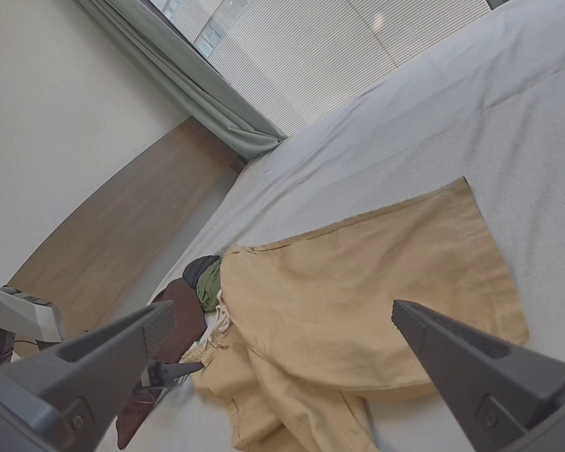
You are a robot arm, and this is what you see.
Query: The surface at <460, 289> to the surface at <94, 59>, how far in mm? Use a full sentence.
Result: A straight line from the surface at <460, 289> to the surface at <94, 59> would be 1753 millimetres long.
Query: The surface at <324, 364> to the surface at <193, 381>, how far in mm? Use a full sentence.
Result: A straight line from the surface at <324, 364> to the surface at <193, 381> would be 257 millimetres long.
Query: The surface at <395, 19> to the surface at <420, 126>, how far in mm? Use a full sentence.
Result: A straight line from the surface at <395, 19> to the surface at <420, 126> would be 800 millimetres long.
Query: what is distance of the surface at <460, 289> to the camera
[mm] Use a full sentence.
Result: The surface at <460, 289> lies at roughly 181 millimetres from the camera.
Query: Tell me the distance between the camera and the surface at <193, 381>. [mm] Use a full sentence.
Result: The camera is separated from the surface at <193, 381> by 349 millimetres.
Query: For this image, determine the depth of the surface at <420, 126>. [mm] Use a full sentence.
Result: From where the picture was taken, the surface at <420, 126> is about 411 millimetres away.
